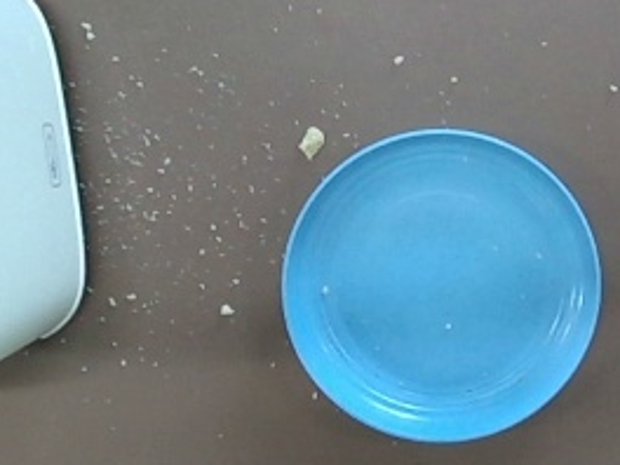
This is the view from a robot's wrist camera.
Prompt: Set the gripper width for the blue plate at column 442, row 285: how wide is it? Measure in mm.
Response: Somewhere near 200 mm.

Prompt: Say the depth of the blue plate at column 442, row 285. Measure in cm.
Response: Close to 58.5 cm.

